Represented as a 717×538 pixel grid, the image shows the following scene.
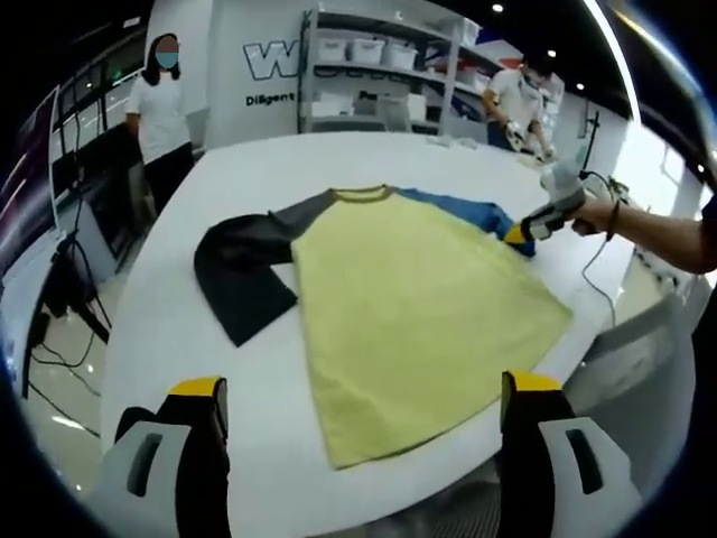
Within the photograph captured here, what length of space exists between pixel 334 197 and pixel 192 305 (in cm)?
31.3

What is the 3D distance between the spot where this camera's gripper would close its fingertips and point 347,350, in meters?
0.10

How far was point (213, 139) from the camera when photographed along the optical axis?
187.3 centimetres

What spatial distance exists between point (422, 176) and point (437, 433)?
23.21 inches

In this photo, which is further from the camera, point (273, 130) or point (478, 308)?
point (273, 130)

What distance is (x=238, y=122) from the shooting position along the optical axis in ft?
6.23

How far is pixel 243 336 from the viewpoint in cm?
21.4

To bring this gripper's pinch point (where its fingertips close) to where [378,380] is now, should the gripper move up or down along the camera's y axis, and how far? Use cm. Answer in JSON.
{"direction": "down", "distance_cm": 4.9}

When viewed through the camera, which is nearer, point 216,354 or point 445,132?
point 216,354

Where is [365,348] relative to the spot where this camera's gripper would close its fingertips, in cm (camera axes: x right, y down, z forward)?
(0.4, 2.5, 9.5)

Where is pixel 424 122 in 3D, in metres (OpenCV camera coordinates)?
(0.642, -1.556, 2.138)

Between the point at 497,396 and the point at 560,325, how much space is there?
0.17m

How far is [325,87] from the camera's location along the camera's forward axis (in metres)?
2.02

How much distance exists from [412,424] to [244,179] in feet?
1.97

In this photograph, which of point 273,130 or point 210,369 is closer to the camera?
point 210,369

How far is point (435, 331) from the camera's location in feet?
0.79

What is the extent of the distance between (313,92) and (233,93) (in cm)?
85.7

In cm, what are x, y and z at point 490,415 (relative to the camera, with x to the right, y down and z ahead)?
(11.9, 13.9, 17.0)

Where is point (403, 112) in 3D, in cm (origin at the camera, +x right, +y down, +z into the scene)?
(26.3, -102.3, 130.4)

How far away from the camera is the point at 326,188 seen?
0.48 m

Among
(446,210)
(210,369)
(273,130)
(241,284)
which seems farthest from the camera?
(273,130)

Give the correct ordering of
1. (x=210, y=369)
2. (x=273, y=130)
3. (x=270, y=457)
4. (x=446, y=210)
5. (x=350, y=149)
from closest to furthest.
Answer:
(x=270, y=457) → (x=210, y=369) → (x=446, y=210) → (x=350, y=149) → (x=273, y=130)

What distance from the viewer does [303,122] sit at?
2.15m

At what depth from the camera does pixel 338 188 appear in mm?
484

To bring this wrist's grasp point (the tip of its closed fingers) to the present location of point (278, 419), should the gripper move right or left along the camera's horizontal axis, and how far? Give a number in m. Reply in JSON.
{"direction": "left", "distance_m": 0.069}

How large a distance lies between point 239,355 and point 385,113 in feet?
6.27

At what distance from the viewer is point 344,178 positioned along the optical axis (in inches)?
20.81
